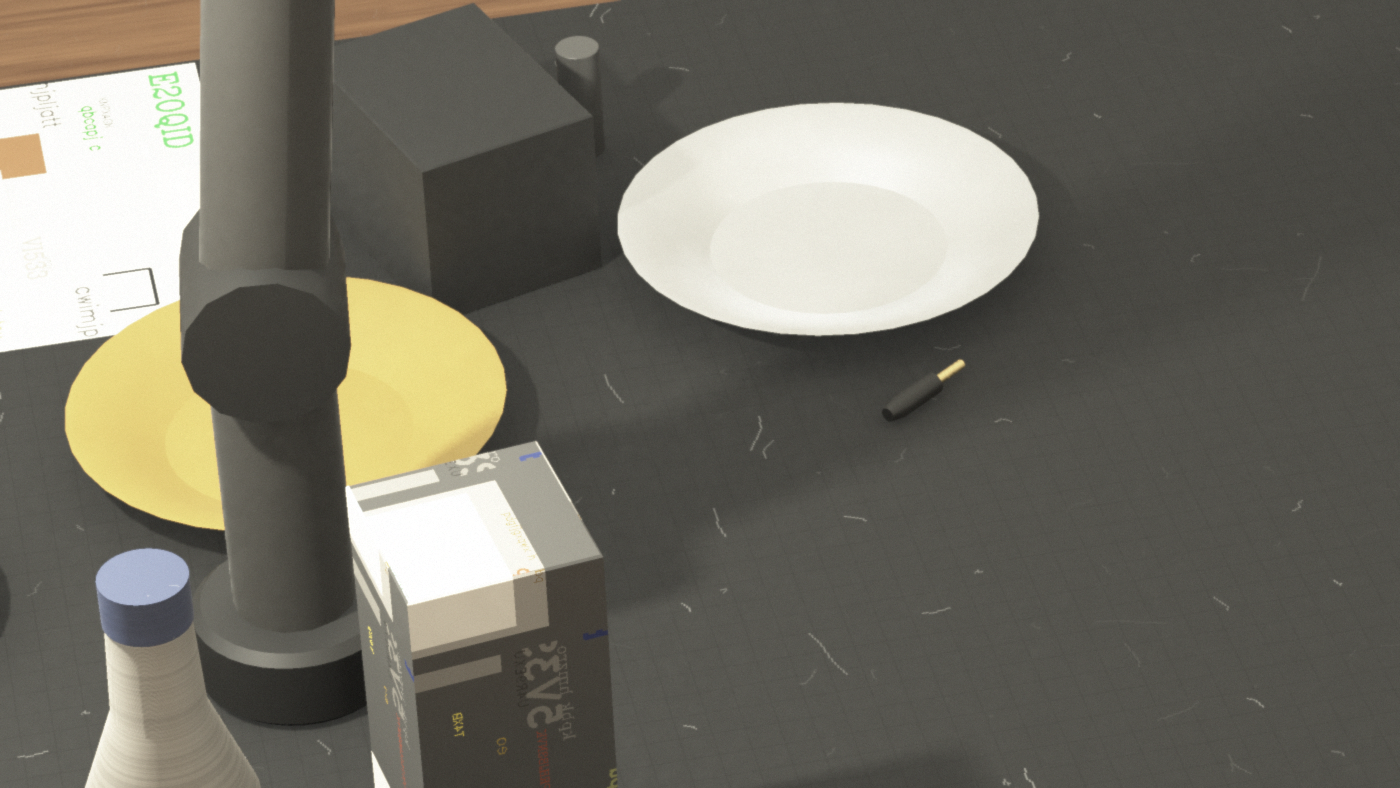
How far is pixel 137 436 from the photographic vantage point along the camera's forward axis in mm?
2077

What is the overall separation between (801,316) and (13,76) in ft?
4.905

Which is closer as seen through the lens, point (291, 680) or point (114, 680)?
point (114, 680)

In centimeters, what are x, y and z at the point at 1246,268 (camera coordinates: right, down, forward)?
(23.3, -5.3, 216.2)

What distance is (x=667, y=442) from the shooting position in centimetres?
207.5

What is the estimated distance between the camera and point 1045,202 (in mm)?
2209

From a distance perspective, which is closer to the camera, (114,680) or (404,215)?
(114,680)

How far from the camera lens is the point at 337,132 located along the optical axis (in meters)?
2.182

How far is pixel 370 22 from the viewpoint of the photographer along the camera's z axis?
3562 mm

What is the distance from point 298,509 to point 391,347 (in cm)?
23.8

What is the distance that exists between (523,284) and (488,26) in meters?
0.119

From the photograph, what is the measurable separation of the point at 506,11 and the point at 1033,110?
4.381ft

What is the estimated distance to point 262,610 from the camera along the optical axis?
192.1cm

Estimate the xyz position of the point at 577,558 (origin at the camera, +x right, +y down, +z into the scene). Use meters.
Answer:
(-0.041, 0.056, 1.719)

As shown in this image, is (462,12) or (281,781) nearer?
(281,781)

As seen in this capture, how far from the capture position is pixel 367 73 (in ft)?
7.117

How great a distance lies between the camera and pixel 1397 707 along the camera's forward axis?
191.7 centimetres
